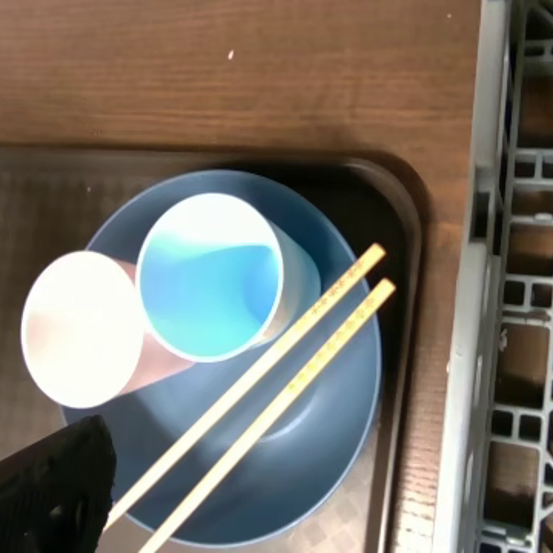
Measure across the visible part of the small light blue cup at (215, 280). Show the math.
Real size ≈ 7.6 cm
Edge pixels: (157, 339), (271, 225)
Size in the image = √((271 − 157)² + (339 − 225)²) = 161 px
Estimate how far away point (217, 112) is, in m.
0.34
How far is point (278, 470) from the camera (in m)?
0.29
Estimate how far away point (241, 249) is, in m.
0.29
